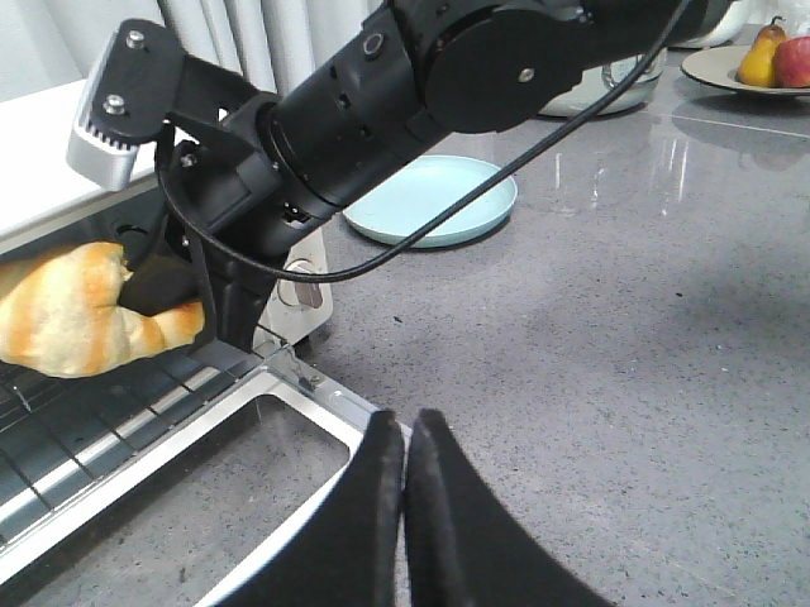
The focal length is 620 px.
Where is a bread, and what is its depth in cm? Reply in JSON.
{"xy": [66, 328], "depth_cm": 30.5}
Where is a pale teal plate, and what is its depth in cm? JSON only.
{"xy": [406, 201], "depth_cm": 69.7}
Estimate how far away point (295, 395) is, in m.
0.423
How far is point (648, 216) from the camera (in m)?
0.623
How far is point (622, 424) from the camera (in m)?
0.417
